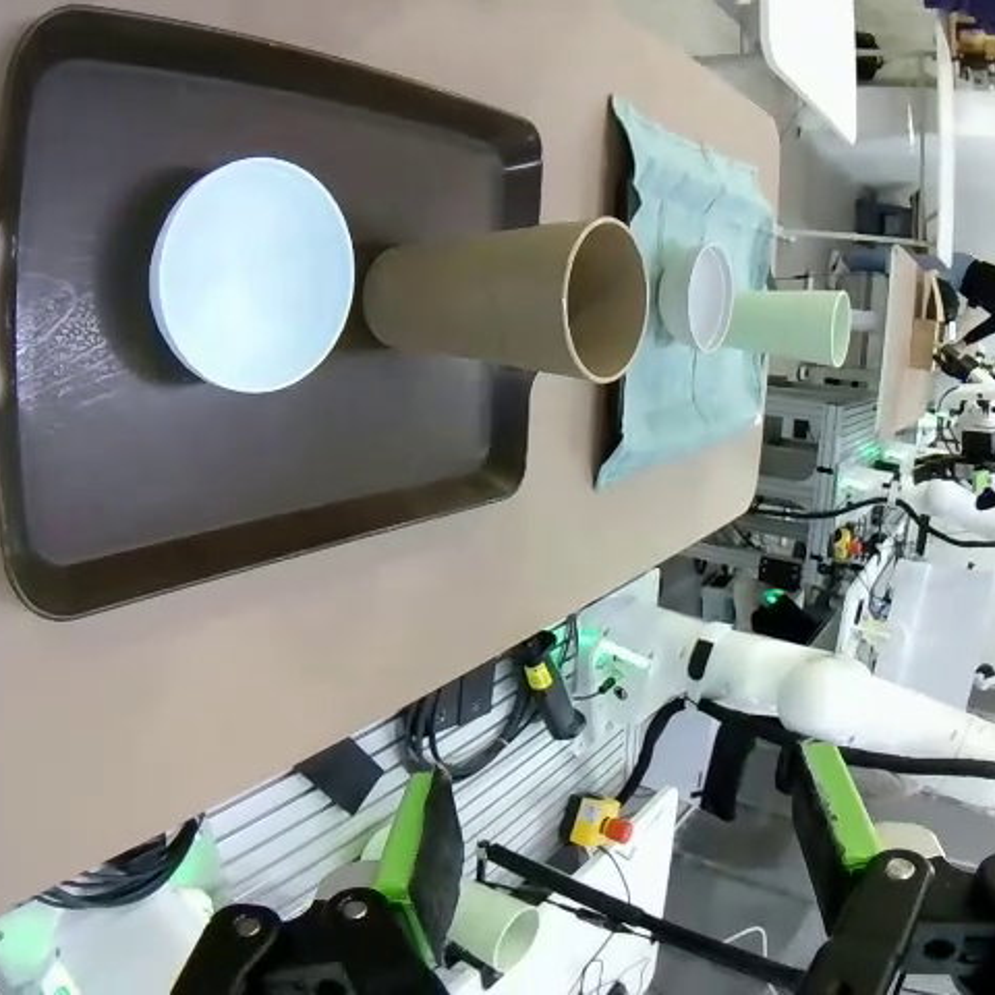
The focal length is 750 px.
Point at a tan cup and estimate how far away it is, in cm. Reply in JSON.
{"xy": [548, 299], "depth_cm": 35.4}
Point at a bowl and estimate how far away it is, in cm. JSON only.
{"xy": [253, 270], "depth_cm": 33.3}
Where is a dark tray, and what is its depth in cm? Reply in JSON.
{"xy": [141, 477], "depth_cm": 33.8}
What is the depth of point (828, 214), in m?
4.428
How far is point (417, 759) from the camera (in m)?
0.775
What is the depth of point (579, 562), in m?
0.738
